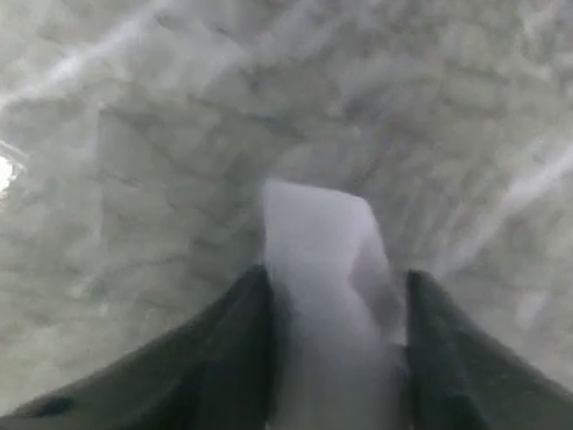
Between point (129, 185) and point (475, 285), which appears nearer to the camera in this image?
point (129, 185)

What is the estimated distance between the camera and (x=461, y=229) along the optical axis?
15.9cm

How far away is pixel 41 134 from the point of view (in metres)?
0.134

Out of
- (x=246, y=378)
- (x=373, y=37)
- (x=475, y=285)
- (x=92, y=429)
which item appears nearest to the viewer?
(x=92, y=429)

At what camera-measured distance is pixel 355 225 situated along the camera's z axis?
150 mm

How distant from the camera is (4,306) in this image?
146 millimetres

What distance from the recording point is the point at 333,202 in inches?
5.88

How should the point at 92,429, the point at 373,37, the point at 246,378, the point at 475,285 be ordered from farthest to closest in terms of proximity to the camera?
the point at 475,285 → the point at 373,37 → the point at 246,378 → the point at 92,429

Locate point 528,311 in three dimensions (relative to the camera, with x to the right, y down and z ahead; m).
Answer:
(0.062, 0.025, 0.172)

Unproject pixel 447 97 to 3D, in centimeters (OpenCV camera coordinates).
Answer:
(3.5, -2.6, 14.6)

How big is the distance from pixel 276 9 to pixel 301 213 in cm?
4.2

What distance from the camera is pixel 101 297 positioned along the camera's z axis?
0.488ft

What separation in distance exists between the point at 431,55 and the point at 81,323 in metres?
0.093

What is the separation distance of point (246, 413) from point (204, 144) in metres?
0.053

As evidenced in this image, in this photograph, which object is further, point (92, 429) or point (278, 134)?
point (278, 134)

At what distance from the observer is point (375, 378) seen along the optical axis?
13.8 cm

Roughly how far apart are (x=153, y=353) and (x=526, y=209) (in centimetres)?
10.0

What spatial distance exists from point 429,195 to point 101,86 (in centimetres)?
7.3

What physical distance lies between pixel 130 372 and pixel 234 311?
0.028 meters

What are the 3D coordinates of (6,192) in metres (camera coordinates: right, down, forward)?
(-0.053, -0.004, 0.137)

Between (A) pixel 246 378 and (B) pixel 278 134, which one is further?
(B) pixel 278 134

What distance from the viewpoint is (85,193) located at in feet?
0.459

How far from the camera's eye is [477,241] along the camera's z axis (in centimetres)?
16.1
